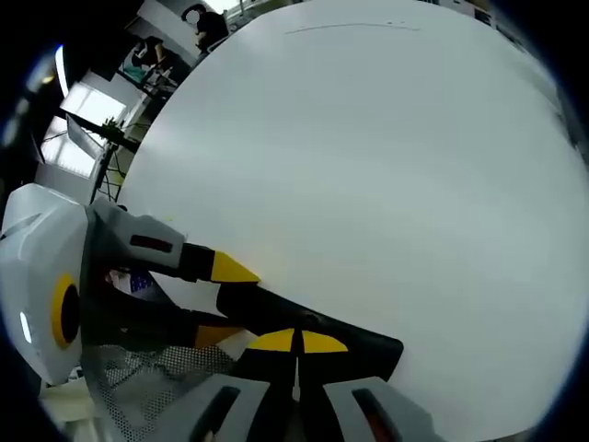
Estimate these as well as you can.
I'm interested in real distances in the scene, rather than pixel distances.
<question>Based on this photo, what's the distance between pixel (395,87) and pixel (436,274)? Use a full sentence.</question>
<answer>The distance of pixel (395,87) from pixel (436,274) is about 18.5 centimetres.</answer>
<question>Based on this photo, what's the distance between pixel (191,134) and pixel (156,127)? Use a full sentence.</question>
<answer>The distance of pixel (191,134) from pixel (156,127) is about 30.6 centimetres.</answer>
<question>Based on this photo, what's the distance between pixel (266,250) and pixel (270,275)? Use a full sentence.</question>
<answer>The distance of pixel (266,250) from pixel (270,275) is about 2.1 centimetres.</answer>
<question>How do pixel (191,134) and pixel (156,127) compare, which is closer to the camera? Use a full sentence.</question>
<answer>Of pixel (191,134) and pixel (156,127), the one in front from the camera's view is pixel (191,134).</answer>
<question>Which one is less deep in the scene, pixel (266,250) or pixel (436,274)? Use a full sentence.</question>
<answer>Measured from the camera, the closer of pixel (266,250) and pixel (436,274) is pixel (436,274).</answer>
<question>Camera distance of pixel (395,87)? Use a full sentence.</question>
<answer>Pixel (395,87) lies at roughly 13.9 centimetres from the camera.</answer>
